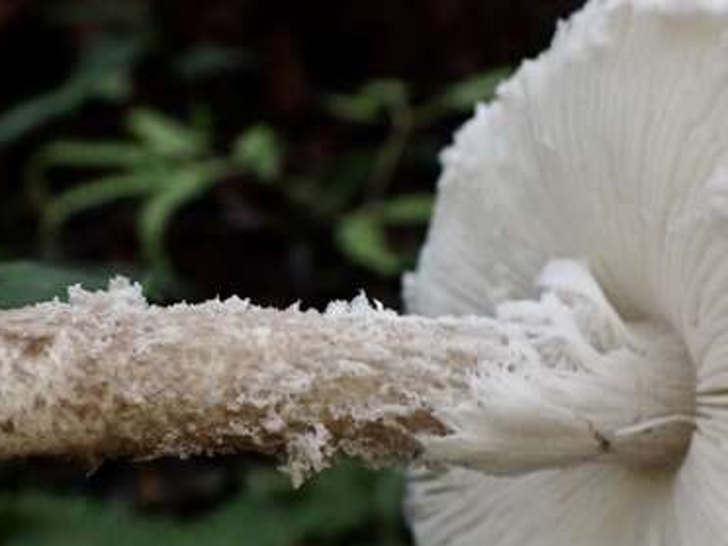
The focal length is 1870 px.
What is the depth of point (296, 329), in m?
0.166
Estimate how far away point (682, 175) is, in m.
0.166
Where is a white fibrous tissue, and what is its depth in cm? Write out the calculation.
Pixel: (572, 386)
Edges: (425, 441), (685, 355)
Apparent size = √((685 − 425)² + (441 − 355)²) = 274 px
True size ≈ 2.5 cm
Distance from the camera = focal length × true size ÷ apparent size = 1870 × 2.5 ÷ 274 = 17.1 cm
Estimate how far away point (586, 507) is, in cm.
18.4
